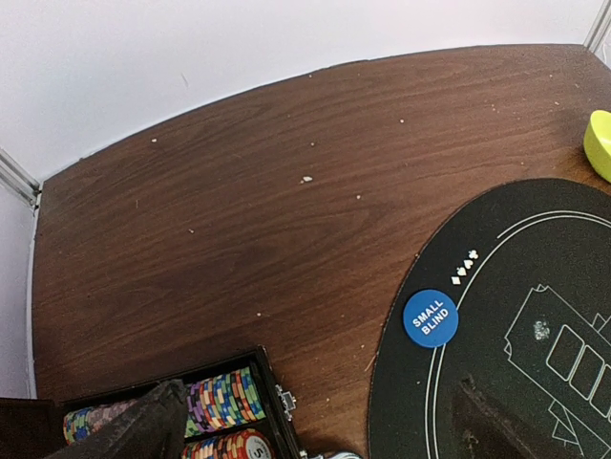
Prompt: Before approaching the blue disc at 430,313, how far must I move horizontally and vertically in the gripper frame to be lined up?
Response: Right 92 millimeters and down 74 millimeters.

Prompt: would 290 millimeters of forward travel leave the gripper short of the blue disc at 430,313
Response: No.

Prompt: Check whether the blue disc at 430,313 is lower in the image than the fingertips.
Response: No.

